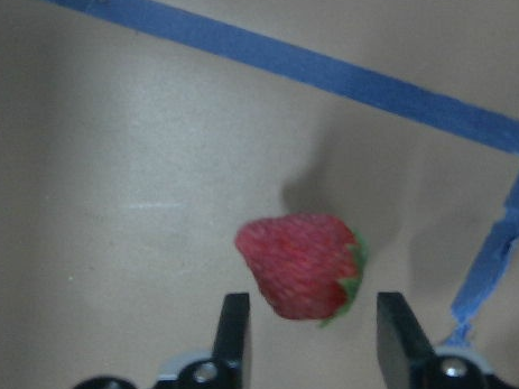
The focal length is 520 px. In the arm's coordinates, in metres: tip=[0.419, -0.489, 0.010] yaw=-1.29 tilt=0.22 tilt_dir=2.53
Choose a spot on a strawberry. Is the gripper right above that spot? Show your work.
Strawberry: at (302, 266)
Spot straight below the gripper: (318, 300)
Error right in the picture ~ -0.002 m
Error up in the picture ~ 0.026 m
Picture right, in the arm's axes = (cos(yaw), sin(yaw)) = (cos(-1.29), sin(-1.29)) = (0.277, -0.961)
Picture up, in the arm's axes = (-sin(yaw), cos(yaw)) = (0.961, 0.277)
Move = error right * picture right + error up * picture up = -0.002 * (0.277, -0.961) + 0.026 * (0.961, 0.277) = (0.024, 0.009) m
Goal = tip + move = (0.419, -0.489) + (0.024, 0.009) = (0.443, -0.480) m
Distance to move = sqrt(0.024**2 + 0.009**2) = 0.026 m
Lined up (within 0.02 m)? 0.026 >= 0.02, so no
